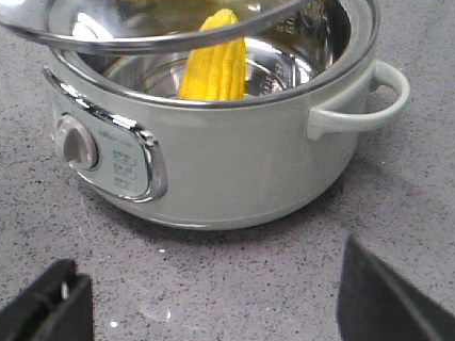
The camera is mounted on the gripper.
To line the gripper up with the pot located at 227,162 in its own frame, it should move 1.1 cm to the right and 5.0 cm down.
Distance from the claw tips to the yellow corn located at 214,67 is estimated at 29.0 cm.
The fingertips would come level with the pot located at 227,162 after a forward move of 20.2 cm.
